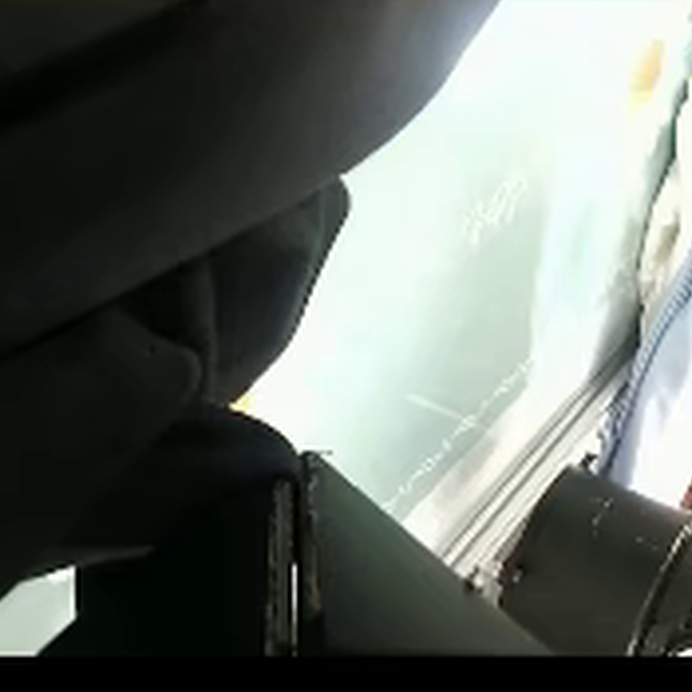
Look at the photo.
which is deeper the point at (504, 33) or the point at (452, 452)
The point at (452, 452)
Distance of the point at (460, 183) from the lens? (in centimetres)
About 32.5 centimeters
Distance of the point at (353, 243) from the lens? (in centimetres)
About 28.3 centimeters
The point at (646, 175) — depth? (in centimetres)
About 49.2 centimeters
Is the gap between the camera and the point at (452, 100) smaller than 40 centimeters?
Yes
